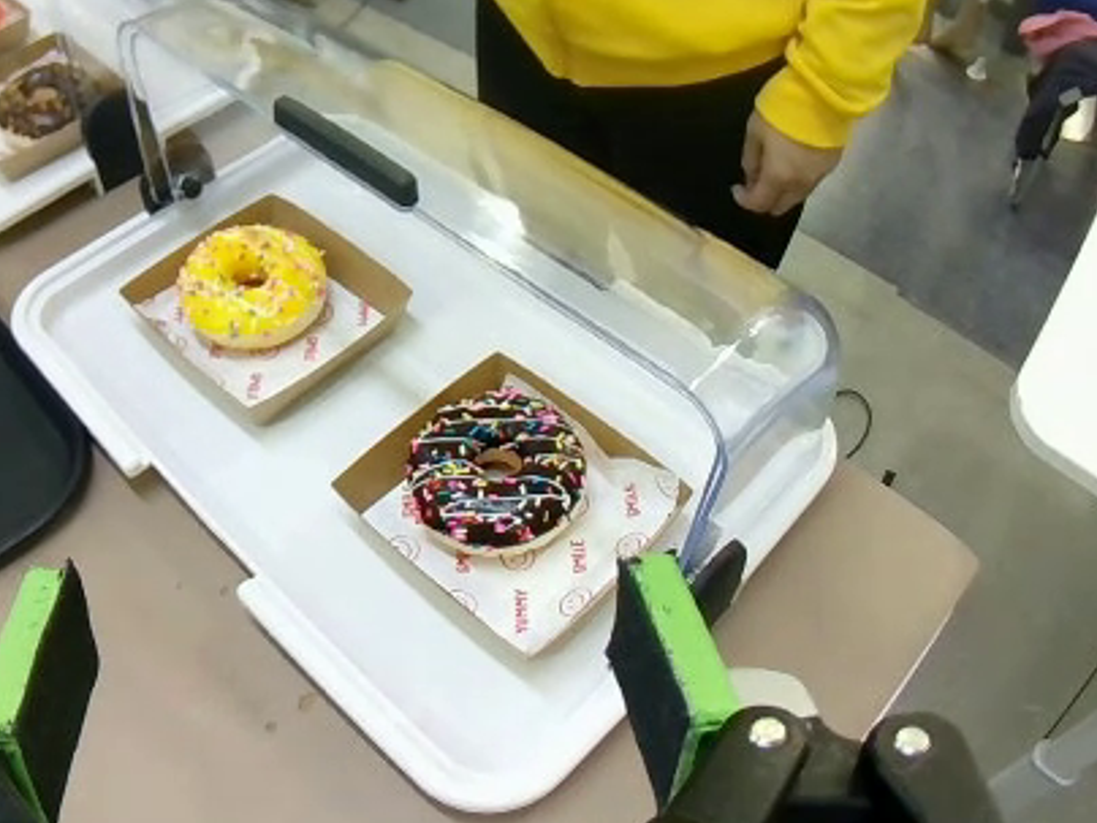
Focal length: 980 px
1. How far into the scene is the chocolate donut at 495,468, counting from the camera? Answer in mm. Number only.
492
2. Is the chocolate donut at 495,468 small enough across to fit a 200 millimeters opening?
yes
